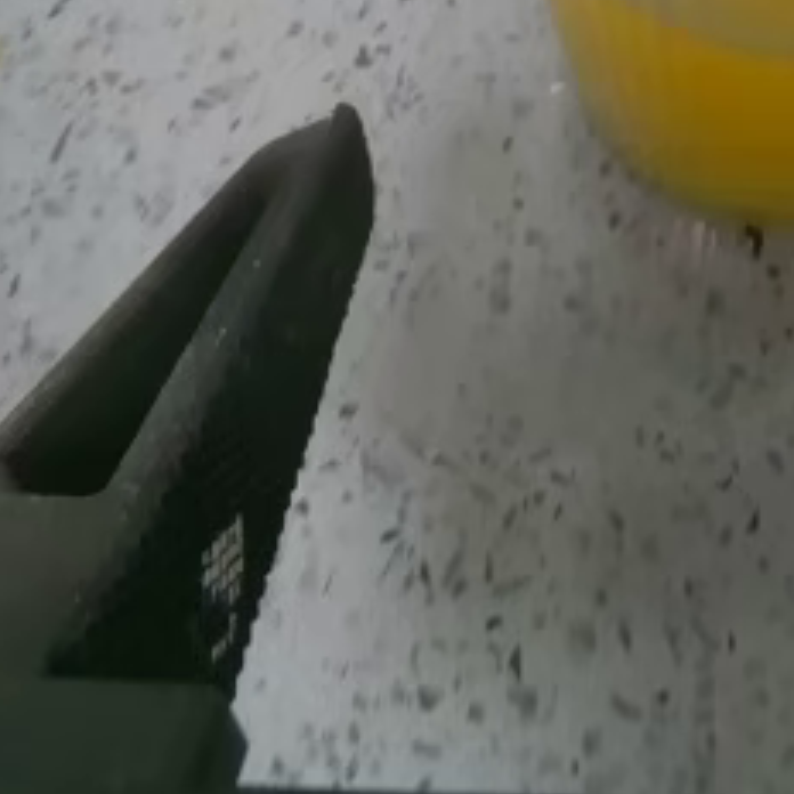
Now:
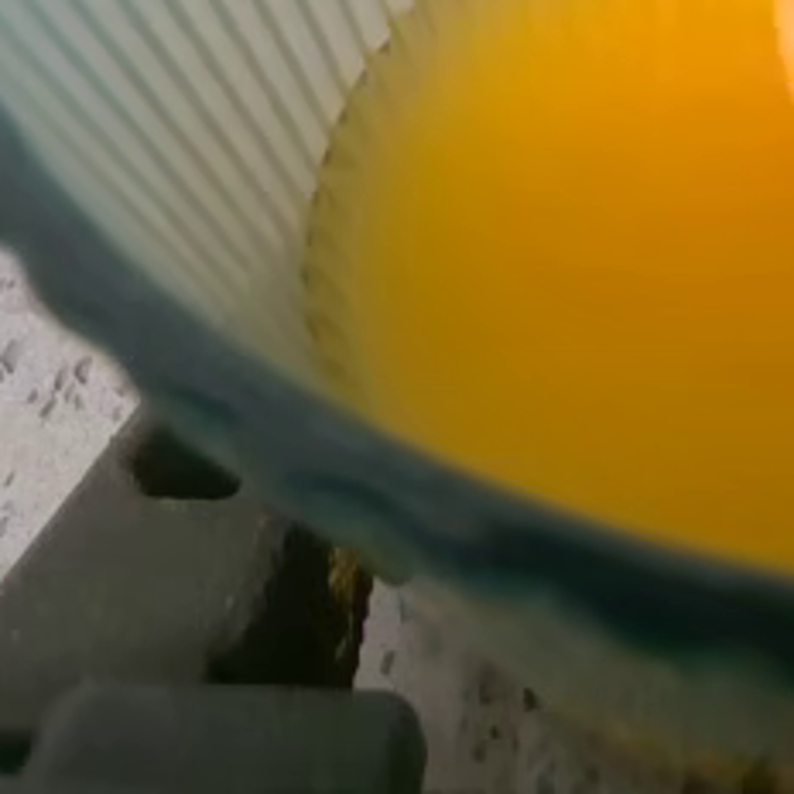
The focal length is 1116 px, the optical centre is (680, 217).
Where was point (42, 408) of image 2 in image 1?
out of view
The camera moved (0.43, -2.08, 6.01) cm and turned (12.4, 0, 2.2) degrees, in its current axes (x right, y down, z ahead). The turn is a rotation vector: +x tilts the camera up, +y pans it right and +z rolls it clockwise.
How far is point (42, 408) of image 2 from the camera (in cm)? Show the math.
Same point in image 1: out of view, so can't triangulate
Depth ≈ 14.1 cm
